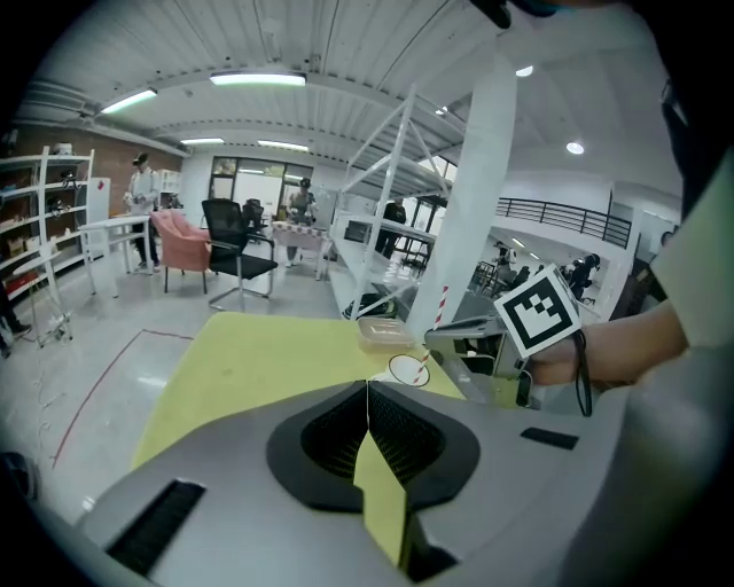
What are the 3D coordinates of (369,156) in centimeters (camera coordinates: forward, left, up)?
(185.0, -5.4, 174.7)

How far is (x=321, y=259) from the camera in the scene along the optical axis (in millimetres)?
2588

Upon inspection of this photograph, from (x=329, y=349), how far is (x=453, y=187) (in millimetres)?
1226

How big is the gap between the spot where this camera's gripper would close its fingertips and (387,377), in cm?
18.3

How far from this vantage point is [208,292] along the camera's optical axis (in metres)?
1.55

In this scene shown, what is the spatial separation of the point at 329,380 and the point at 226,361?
0.739 ft

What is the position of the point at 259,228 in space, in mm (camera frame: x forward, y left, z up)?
(3810, 2648, 1660)

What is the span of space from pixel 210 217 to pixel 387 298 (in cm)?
162.1

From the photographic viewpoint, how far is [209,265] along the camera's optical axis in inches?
47.31

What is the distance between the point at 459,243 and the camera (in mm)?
985

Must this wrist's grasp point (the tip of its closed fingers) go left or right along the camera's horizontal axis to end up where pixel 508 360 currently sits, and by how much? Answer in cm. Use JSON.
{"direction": "right", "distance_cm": 14.0}

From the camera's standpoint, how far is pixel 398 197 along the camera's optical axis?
2.08 meters

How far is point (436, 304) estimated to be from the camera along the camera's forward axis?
1.16 m

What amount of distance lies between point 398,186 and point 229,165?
5.65 meters

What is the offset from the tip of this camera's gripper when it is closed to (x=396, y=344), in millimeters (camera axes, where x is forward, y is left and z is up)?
(344, -74, -81)

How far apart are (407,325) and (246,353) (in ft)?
3.98

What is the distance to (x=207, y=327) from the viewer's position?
35.1cm

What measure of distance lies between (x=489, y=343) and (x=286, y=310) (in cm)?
184.6

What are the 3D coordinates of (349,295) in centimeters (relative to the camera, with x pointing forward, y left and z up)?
(194.3, 18.5, -0.5)

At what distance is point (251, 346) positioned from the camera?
0.36 meters

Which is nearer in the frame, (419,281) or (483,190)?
(483,190)

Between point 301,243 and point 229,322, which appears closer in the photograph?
point 229,322

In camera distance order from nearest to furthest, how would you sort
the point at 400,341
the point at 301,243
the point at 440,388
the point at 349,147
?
the point at 440,388, the point at 400,341, the point at 301,243, the point at 349,147

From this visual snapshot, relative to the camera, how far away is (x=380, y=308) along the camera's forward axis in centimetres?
145.7

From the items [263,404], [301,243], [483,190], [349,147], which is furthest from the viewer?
[349,147]

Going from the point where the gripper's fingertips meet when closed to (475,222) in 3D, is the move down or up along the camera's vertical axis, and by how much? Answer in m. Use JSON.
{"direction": "up", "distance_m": 0.506}

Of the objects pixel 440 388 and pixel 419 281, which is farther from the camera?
pixel 419 281
